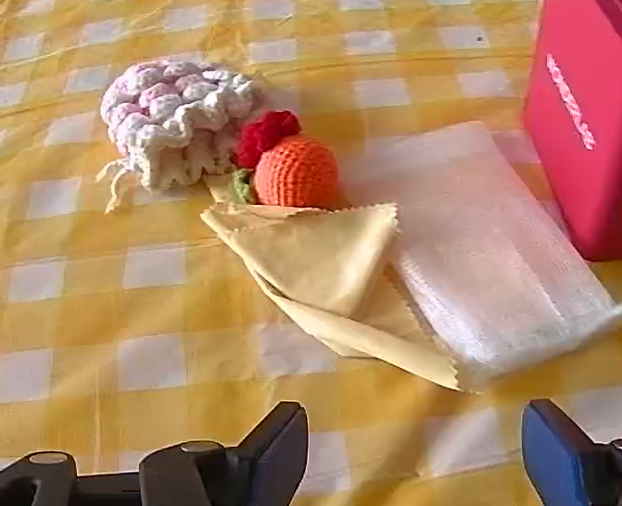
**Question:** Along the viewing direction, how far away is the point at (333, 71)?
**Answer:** ~414 mm.

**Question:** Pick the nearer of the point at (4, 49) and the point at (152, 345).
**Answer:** The point at (152, 345).

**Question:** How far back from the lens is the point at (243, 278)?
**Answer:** ~322 mm.

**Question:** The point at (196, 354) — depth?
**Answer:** ~297 mm.

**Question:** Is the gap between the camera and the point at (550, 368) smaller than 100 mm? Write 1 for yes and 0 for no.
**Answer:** 0

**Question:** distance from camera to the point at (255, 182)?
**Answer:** ~328 mm.

